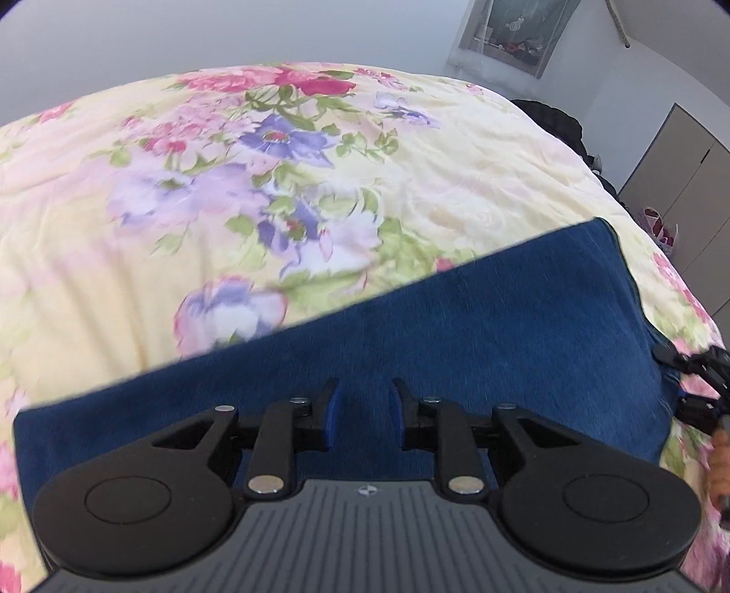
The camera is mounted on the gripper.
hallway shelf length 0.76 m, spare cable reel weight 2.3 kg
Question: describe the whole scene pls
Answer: A dark blue piece of fabric is spread over a cream floral sheet, with the black gripper in the foreground. At the right edge there's a dark device and what looks like part of a hand near the fabric's end. Pale walls and grey panels are in the background.

Question: Looking at this photo, what's the depth of the cream bedspread near 228,206?
Answer: 25.1 centimeters

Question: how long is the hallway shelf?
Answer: The hallway shelf is 0.76 m long.

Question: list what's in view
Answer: A navy blue cloth, a floral bedspread, black gripper jaws, a black item at the far edge of the bedspread, grey cabinet-like panels and a framed opening or picture on the wall.

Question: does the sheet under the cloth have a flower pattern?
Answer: Yes, it's printed with pink and purple flowers and green leaves.

